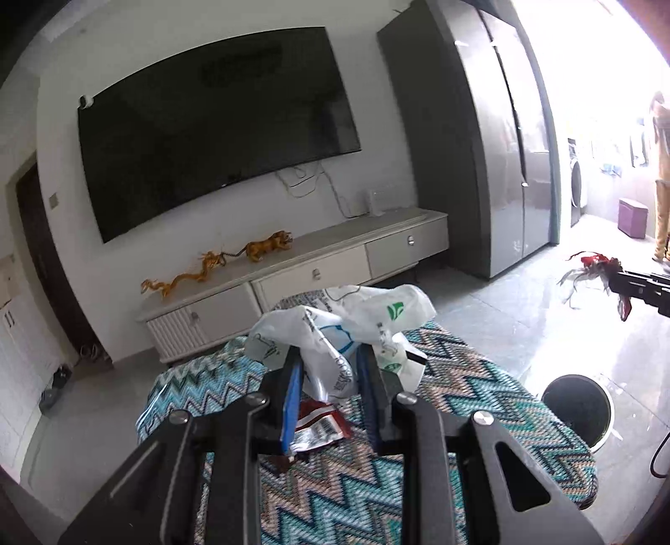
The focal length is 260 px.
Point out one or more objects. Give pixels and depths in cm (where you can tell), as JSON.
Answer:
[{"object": "bin", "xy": [576, 413]}, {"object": "white bag", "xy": [335, 336], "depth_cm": 11.7}]

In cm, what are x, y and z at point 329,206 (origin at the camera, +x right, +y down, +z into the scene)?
(-1.0, -44.5, 147.0)

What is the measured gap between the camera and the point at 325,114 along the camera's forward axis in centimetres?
119.6

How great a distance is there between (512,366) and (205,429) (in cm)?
106.3

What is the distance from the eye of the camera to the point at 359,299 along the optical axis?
0.131 meters

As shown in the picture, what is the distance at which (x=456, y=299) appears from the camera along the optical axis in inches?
49.28

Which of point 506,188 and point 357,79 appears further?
point 357,79

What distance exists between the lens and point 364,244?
1.296m

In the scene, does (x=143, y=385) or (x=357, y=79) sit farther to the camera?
(x=357, y=79)

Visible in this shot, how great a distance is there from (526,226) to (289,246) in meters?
1.490

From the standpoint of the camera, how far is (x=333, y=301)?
0.131m

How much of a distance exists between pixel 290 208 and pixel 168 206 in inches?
26.84

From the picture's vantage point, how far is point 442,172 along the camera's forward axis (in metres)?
1.328

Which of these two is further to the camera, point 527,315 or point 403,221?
point 403,221

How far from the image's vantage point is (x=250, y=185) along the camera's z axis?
1.270 m

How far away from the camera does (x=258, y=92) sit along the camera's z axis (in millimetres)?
1038

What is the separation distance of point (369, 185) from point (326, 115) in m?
0.515

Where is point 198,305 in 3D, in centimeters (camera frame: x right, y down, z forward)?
(-62.2, 10.6, 109.1)
